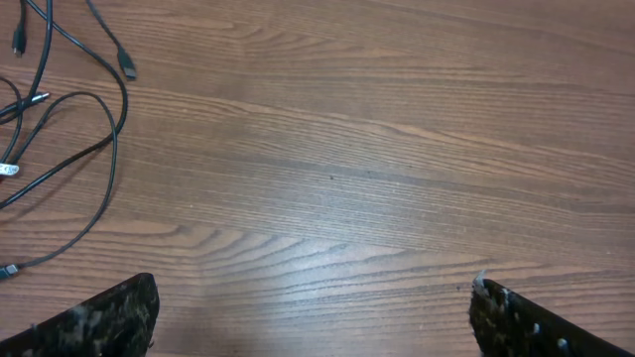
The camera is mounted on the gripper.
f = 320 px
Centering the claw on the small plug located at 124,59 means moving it 23.6cm left and 3.2cm up.
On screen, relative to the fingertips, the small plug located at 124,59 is higher.
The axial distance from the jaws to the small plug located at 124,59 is 34.3cm.
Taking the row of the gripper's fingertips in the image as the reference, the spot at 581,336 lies below it.
